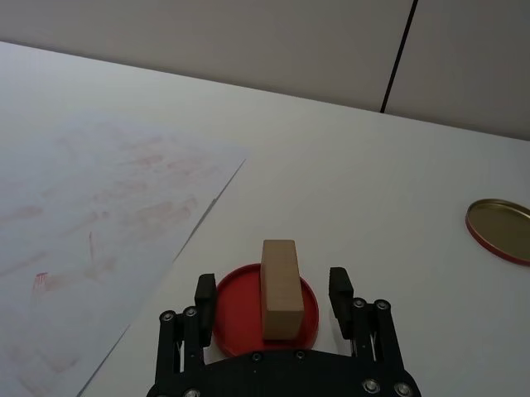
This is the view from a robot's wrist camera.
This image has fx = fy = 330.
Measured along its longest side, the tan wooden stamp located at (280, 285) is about 5 cm.
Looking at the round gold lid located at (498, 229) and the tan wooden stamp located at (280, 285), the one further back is the round gold lid.
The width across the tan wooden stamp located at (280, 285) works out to 2 cm.
